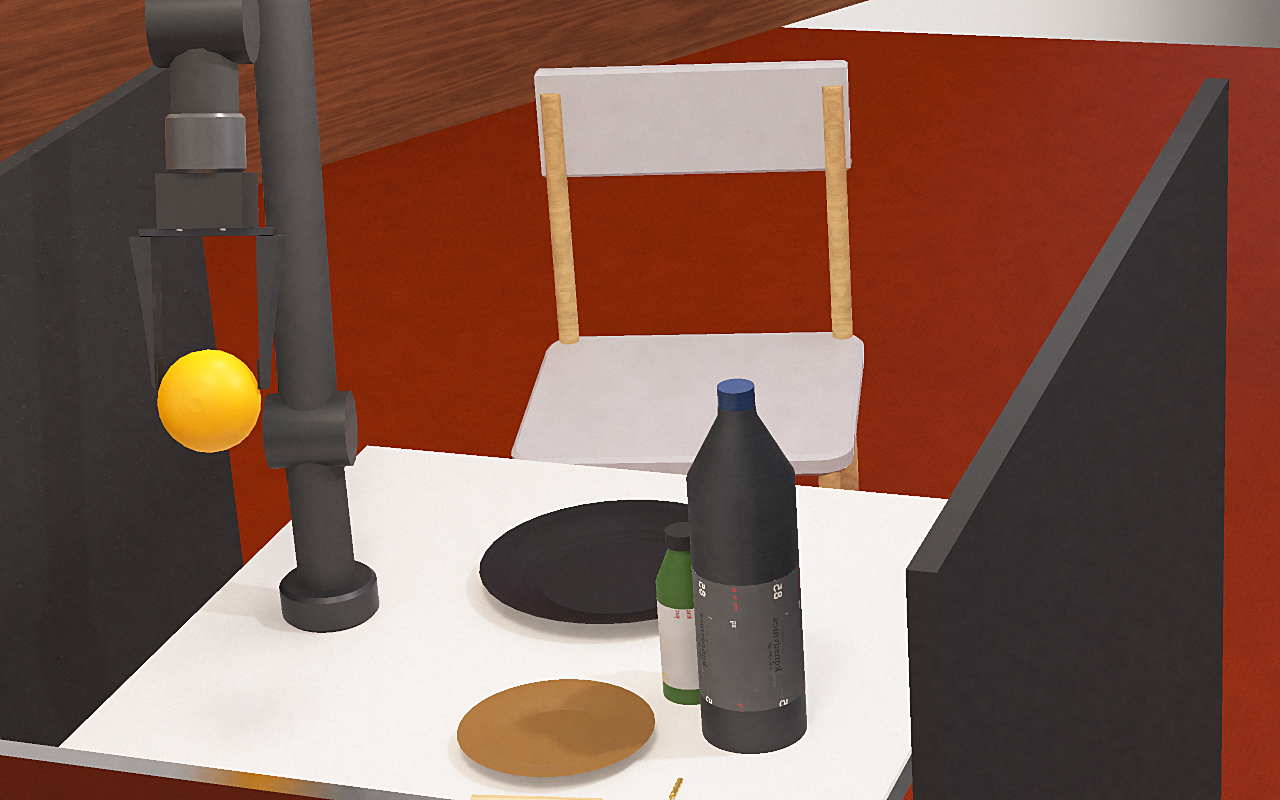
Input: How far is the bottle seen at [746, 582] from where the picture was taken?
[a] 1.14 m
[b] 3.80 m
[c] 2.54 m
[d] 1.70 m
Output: [c]
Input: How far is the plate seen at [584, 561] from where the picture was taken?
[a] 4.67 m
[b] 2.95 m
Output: [b]
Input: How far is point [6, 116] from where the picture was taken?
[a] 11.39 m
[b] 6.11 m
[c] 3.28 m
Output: [b]
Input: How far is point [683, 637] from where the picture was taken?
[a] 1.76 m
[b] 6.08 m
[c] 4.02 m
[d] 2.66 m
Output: [d]
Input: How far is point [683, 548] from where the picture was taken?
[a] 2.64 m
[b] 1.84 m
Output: [a]
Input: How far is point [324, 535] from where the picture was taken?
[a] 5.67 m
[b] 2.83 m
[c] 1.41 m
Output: [b]
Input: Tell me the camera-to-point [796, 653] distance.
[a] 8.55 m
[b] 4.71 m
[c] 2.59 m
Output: [c]
